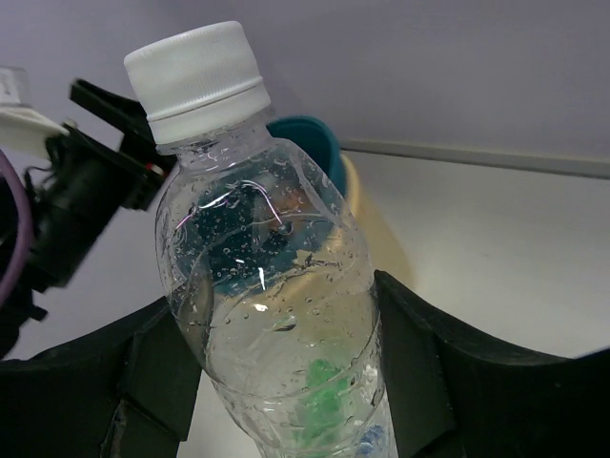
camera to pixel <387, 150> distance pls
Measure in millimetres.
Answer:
782
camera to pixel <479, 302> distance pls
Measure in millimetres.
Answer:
511
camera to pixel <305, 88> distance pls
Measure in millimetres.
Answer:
803
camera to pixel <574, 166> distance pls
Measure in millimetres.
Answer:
542
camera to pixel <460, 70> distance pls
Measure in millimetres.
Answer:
535
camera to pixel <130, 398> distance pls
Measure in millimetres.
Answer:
78
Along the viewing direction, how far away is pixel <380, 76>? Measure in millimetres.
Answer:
642
